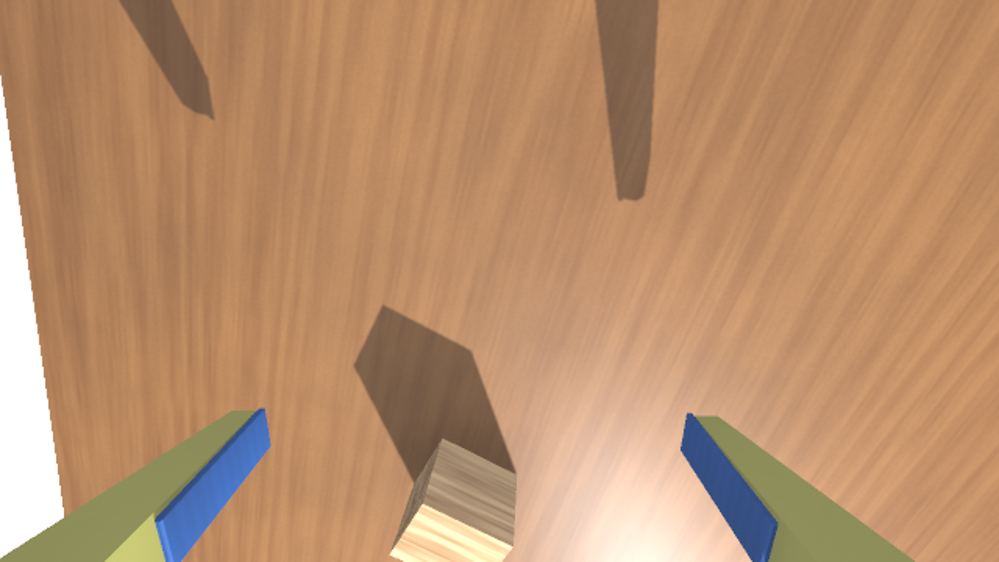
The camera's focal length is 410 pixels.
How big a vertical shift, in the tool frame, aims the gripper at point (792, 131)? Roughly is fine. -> A correction of 7 centimeters up.
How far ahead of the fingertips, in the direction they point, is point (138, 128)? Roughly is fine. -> Roughly 4 centimeters ahead of the tips.
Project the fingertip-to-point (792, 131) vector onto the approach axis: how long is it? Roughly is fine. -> 2 centimeters from the fingertips.
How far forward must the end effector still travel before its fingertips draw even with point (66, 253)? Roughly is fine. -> That'd be 4 centimeters.
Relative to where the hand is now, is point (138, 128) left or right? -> Left for point (138, 128).
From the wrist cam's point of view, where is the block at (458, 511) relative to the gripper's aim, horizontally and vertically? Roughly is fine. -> I'd say 1 centimeter left and 4 centimeters down.
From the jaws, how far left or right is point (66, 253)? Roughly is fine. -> Roughly 13 centimeters left for point (66, 253).
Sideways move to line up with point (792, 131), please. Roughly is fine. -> My estimate is 8 centimeters right.
